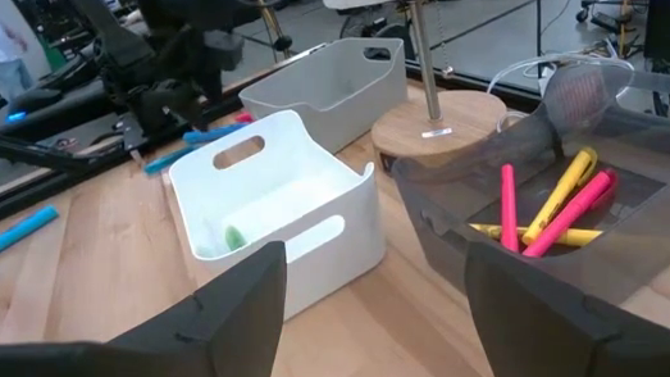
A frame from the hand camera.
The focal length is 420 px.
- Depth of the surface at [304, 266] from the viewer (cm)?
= 28.9
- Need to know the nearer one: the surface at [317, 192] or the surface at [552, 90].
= surface at [552, 90]
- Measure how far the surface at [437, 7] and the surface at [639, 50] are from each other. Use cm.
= 257.9
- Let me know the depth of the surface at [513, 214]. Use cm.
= 30.0
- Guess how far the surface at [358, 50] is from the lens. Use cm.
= 59.4
